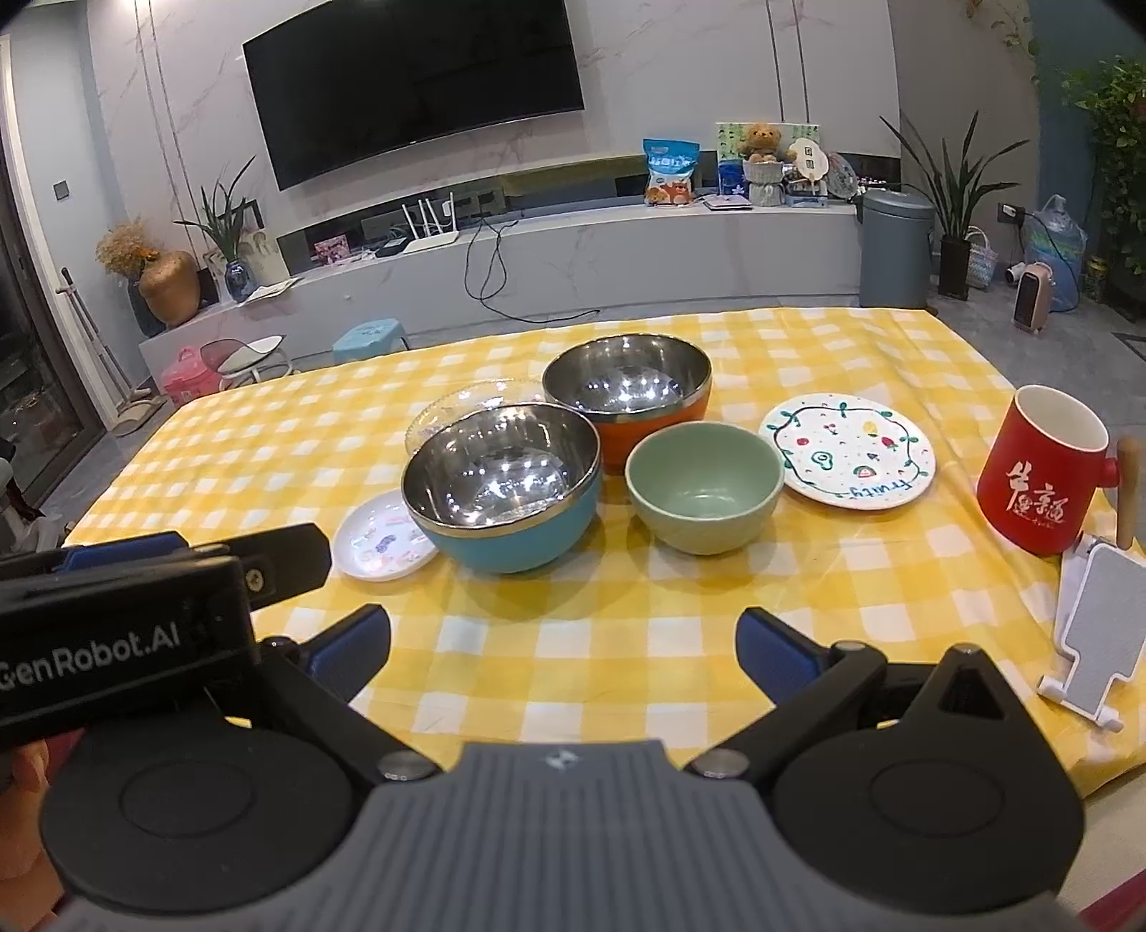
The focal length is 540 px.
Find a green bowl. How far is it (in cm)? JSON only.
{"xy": [706, 483], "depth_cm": 36.2}
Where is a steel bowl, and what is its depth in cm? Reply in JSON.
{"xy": [503, 487], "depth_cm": 35.2}
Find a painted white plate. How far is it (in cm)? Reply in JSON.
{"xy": [849, 451], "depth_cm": 38.0}
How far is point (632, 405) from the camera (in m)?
0.43
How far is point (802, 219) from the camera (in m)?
1.47
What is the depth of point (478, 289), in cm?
175.7
